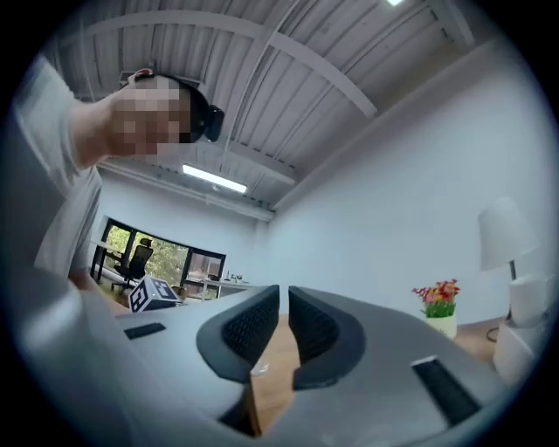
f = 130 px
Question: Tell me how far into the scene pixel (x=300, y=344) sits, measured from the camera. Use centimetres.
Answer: about 7.8cm

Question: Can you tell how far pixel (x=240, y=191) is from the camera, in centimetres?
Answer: about 252.9cm

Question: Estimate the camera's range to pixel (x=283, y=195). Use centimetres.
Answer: about 307.1cm

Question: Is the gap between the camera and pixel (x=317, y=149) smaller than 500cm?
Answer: yes

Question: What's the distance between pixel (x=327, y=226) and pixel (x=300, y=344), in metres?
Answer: about 1.725m

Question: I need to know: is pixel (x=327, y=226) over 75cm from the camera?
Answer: yes

